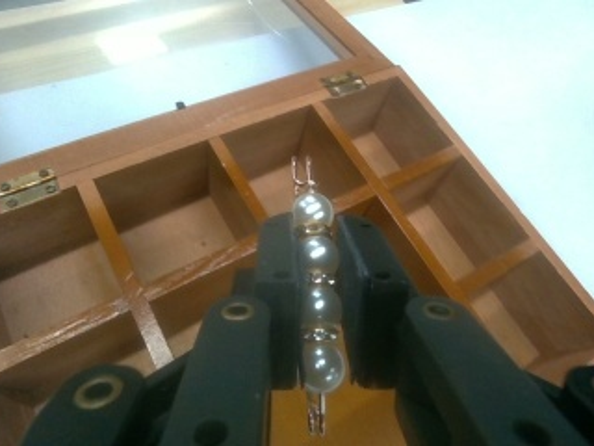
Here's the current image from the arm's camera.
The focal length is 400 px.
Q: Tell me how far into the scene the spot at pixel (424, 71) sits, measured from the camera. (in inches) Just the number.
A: 13
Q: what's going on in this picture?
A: a black gripper is holding a row of shiny pearl-like beads with metal ends above an open wooden box divided into empty-looking compartments.
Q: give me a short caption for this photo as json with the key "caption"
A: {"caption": "a gripper holding a pearl accessory over a wooden compartment box"}
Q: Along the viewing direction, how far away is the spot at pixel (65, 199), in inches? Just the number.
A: 7
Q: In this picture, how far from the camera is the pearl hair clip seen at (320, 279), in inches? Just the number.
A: 4
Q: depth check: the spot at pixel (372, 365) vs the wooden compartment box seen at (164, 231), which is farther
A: wooden compartment box seen at (164, 231)
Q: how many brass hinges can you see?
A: two hinges
